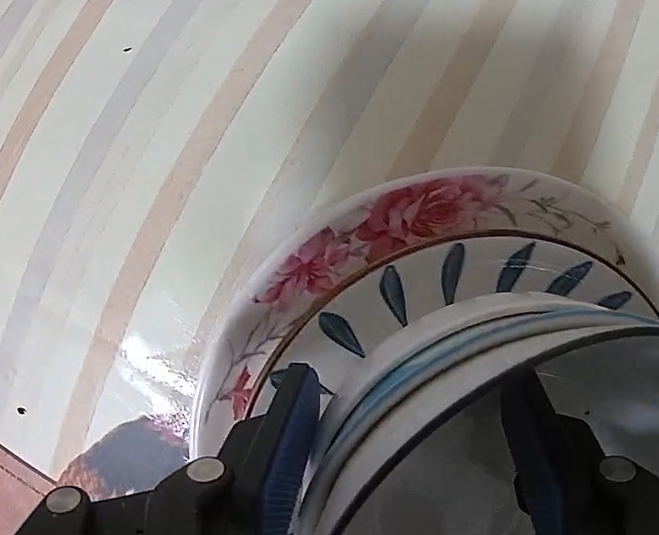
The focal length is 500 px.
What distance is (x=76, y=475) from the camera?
19.2 cm

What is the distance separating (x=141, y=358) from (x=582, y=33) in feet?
0.832

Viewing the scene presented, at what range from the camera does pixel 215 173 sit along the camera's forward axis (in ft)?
0.633

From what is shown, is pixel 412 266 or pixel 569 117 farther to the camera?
pixel 569 117

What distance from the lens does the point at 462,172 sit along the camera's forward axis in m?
0.162

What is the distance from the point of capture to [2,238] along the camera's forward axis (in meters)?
0.187

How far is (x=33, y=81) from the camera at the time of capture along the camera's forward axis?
0.187 meters

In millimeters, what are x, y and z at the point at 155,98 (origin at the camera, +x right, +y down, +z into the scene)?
(-75, -69, 191)

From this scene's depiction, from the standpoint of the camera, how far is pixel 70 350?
191 mm

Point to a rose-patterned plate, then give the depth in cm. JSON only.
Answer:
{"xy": [428, 221], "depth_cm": 16.3}

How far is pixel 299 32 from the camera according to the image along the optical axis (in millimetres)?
195

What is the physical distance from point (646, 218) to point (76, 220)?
26.4 centimetres

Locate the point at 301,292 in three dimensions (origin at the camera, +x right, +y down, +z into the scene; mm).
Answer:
(-9, 8, 158)

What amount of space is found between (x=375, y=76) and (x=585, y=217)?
0.105 m

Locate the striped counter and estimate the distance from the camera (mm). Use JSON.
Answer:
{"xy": [242, 18], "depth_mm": 193}

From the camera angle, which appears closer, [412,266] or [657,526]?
[657,526]

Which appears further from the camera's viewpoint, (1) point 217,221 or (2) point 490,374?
(1) point 217,221

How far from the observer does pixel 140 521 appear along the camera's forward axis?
0.075m

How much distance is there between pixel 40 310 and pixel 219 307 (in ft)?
0.273
